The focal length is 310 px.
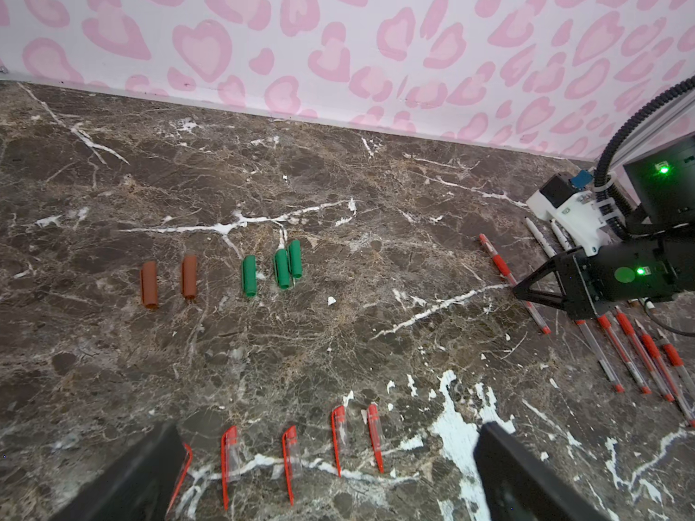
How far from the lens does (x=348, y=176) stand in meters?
0.457

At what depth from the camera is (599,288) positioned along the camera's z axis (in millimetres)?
349

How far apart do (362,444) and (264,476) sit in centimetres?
8.8

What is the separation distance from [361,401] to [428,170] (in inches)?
14.55

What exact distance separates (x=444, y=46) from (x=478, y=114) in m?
0.164

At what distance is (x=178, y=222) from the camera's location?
0.327 meters

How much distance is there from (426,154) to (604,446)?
1.431 ft

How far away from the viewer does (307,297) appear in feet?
1.103

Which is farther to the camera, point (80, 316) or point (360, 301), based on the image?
point (360, 301)

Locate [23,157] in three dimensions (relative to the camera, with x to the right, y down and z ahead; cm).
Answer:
(-34.2, -10.2, 30.4)

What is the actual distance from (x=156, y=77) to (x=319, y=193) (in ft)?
0.904

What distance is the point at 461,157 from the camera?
583 millimetres

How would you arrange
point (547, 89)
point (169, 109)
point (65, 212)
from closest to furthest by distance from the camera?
1. point (65, 212)
2. point (169, 109)
3. point (547, 89)

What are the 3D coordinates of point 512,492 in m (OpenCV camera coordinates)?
(0.041, 0.054, 0.081)

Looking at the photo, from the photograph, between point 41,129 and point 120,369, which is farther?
point 41,129

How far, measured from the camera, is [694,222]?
279 mm

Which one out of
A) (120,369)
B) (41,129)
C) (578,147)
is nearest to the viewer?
(120,369)

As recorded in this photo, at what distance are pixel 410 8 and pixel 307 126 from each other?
0.663ft

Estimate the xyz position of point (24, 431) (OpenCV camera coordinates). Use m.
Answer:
(-0.232, 0.115, 0.206)

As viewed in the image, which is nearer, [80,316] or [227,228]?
[80,316]

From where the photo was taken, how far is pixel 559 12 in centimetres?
49.1

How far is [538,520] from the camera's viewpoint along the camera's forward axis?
0.234 feet

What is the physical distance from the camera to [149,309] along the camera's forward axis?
27.5 centimetres
